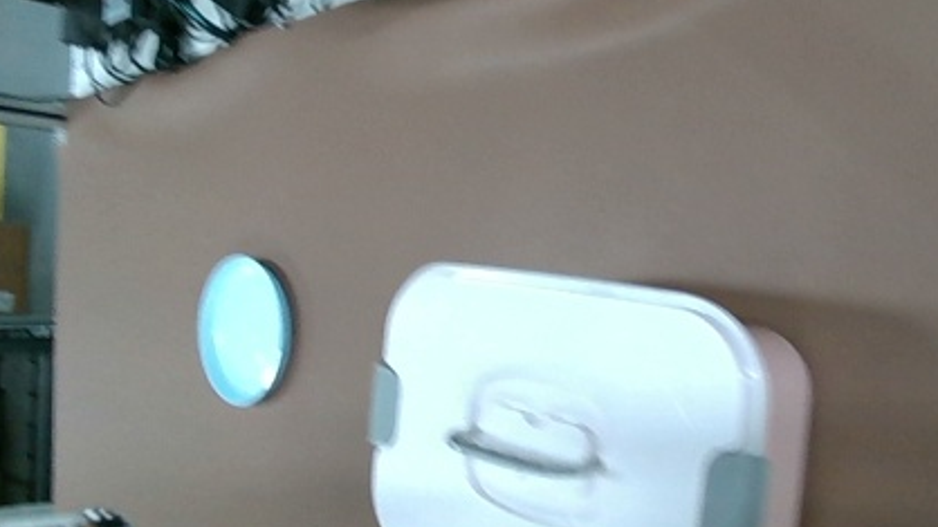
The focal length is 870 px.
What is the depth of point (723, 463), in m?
0.512
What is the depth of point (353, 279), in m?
0.973
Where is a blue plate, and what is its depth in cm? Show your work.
Location: (243, 321)
Endpoints: (244, 254), (244, 407)
Apparent size = 407 - 254 = 153 px
True size ≈ 19.0 cm
Distance from the camera = focal length × true size / apparent size = 870 × 19.0 / 153 = 108.0 cm
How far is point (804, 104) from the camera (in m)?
0.652
